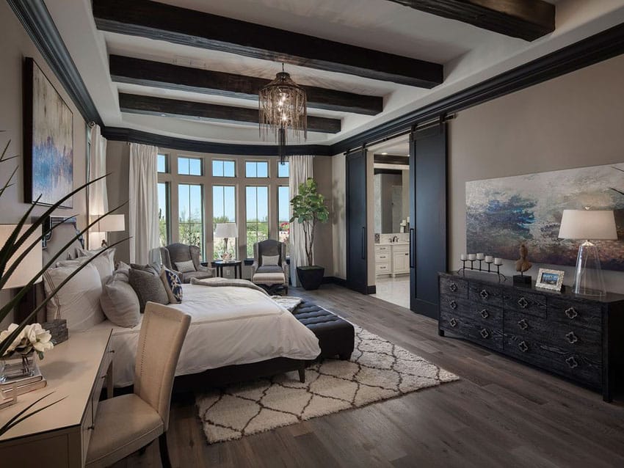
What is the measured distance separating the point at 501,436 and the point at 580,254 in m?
1.69

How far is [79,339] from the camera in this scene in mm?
2145

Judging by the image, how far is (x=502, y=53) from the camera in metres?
3.62

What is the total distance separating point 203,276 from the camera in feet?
20.1

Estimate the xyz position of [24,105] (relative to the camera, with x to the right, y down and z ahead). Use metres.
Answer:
(-1.91, -0.85, 2.50)

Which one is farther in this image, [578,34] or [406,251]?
[406,251]

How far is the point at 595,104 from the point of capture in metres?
3.22

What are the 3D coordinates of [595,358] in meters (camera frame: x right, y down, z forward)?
(2.14, 0.94, 2.85)

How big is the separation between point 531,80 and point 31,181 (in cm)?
441

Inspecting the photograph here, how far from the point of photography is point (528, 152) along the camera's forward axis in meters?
3.80

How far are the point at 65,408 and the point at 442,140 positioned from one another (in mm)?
4711

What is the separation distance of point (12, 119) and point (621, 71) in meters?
4.43

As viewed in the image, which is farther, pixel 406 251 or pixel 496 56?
pixel 406 251

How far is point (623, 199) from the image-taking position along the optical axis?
119 inches

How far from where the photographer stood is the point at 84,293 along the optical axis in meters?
2.66

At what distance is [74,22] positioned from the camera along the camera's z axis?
2828 mm

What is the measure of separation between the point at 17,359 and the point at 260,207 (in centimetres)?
614

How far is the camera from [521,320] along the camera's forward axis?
135 inches

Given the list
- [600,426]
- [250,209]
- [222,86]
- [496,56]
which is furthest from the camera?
[250,209]

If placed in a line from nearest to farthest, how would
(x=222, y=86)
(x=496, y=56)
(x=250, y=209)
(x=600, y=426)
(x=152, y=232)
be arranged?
1. (x=600, y=426)
2. (x=496, y=56)
3. (x=222, y=86)
4. (x=152, y=232)
5. (x=250, y=209)

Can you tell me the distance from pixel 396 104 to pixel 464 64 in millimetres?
1230

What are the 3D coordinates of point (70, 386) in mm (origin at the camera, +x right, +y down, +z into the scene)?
(-988, 625, 1540)

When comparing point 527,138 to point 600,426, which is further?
point 527,138
